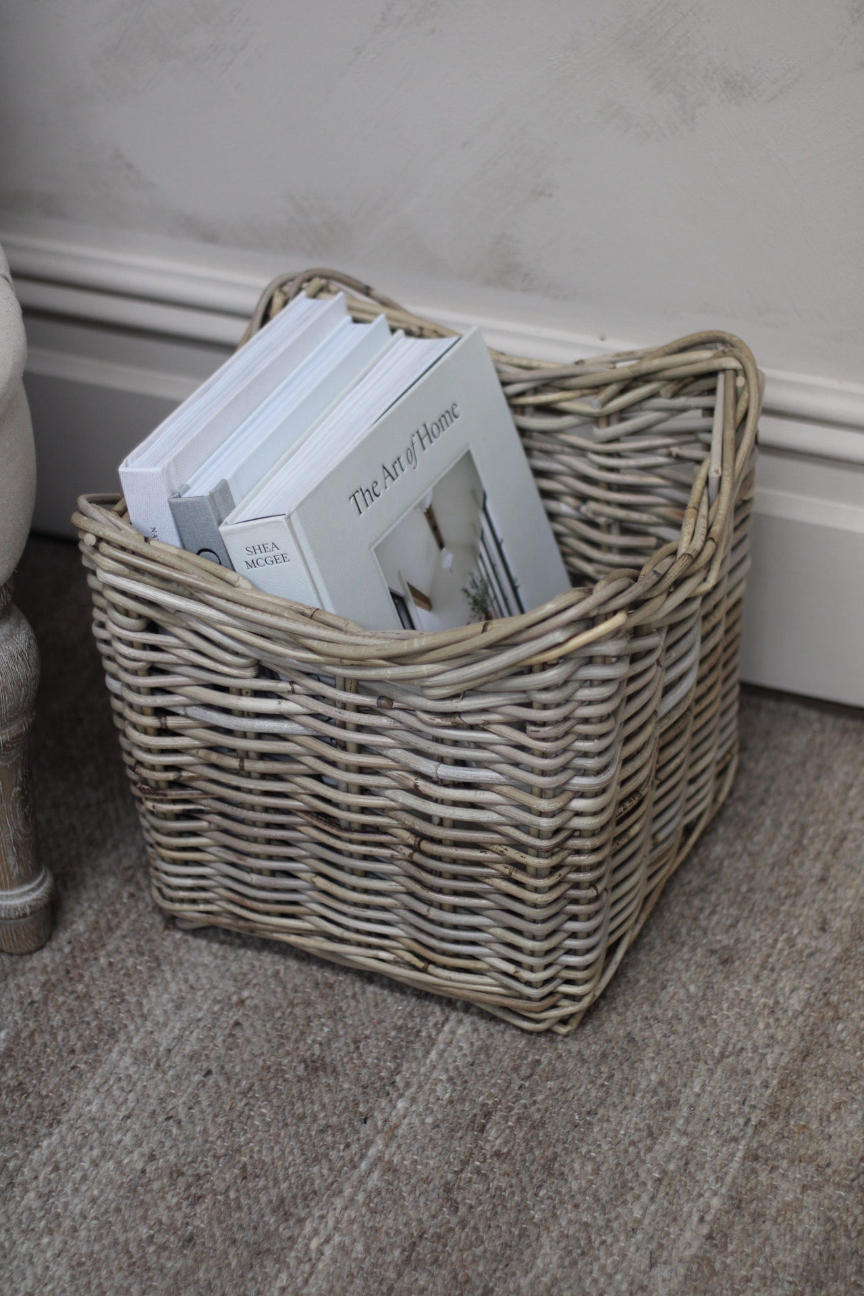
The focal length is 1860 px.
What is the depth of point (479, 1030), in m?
1.020
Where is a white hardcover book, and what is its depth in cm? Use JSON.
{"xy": [406, 503], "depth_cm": 101.2}
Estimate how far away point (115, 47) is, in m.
1.242
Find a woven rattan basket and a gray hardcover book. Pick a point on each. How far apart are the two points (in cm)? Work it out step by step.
Woven rattan basket: at (469, 722), depth ≈ 89.5 cm
Gray hardcover book: at (204, 521), depth ≈ 95.4 cm
Gap across the image ≈ 16.9 cm
Depth gap = 95.4 − 89.5 = 5.9 cm
Total distance = √(gap across the image² + depth gap²) = √(16.9² + 5.9²) = 17.9 cm
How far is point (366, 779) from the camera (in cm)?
93.3
